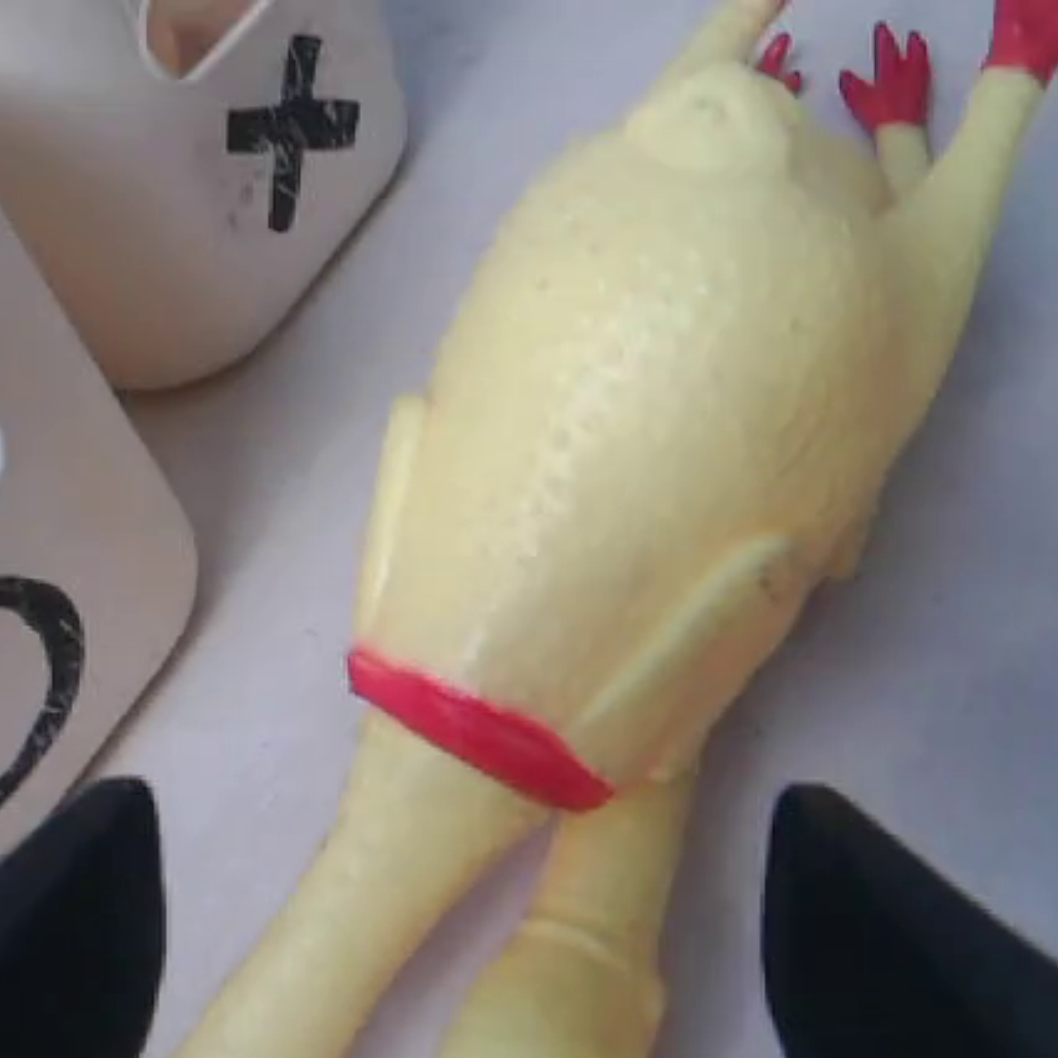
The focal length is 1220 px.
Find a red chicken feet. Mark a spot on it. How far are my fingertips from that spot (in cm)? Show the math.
Where the fingertips would meet: at (470, 867), depth ≈ 12.0 cm
Red chicken feet: at (895, 98), depth ≈ 37.7 cm
Forward = object depth − fingertip depth = 37.7 − 12.0 = 25.7 cm
Right of the fingertips ≈ 13.3 cm
Down from the fingertips ≈ -16.7 cm
Distance = √(forward² + right² + down²) = √(25.7² + 13.3² + (-16.7)²) = 33.4 cm
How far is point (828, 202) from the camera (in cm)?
20.1
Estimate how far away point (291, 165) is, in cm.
36.8
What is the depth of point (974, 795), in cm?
25.7
